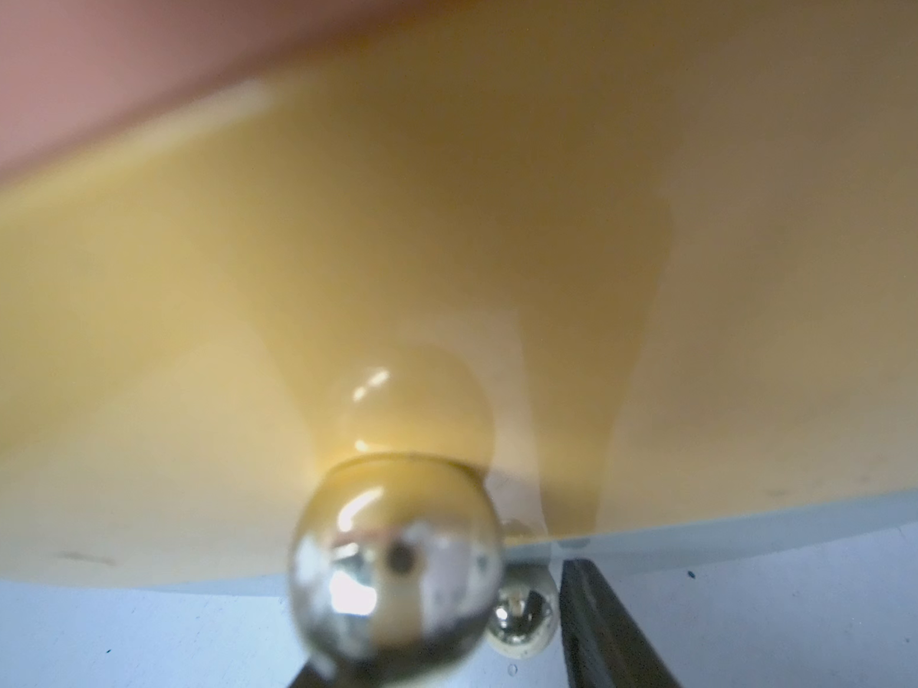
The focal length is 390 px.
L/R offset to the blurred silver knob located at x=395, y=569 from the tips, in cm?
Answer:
left 1.2 centimetres
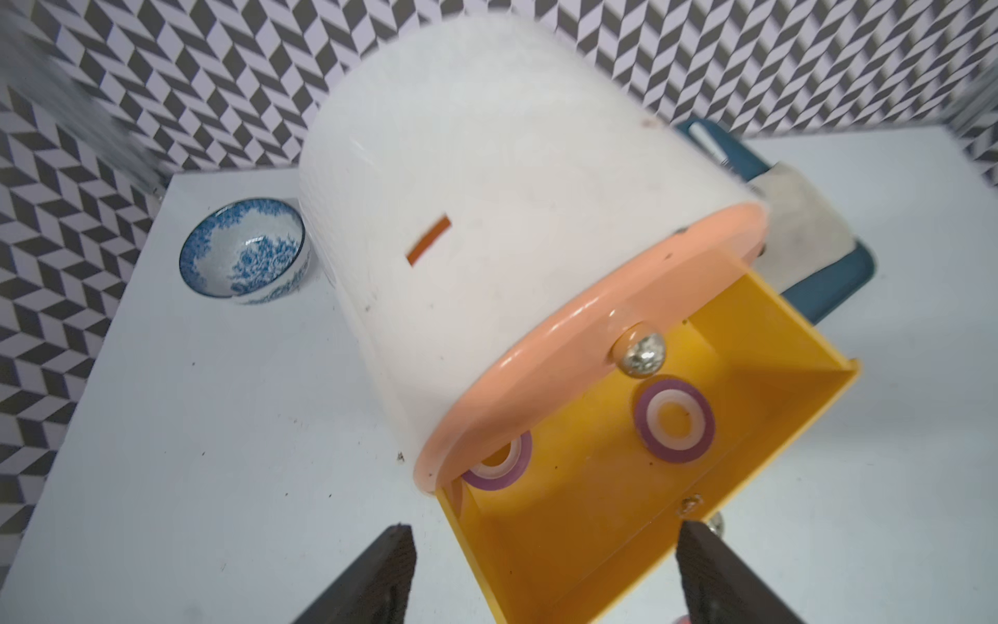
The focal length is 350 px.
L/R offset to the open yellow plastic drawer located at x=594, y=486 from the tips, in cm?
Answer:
right 4.7 centimetres
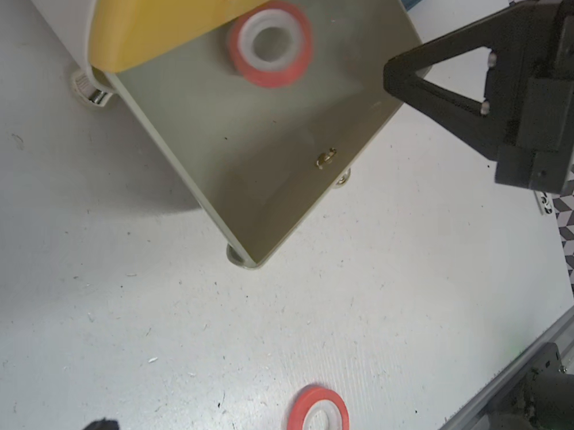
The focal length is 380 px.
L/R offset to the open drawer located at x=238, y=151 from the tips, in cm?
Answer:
left 2.9 centimetres
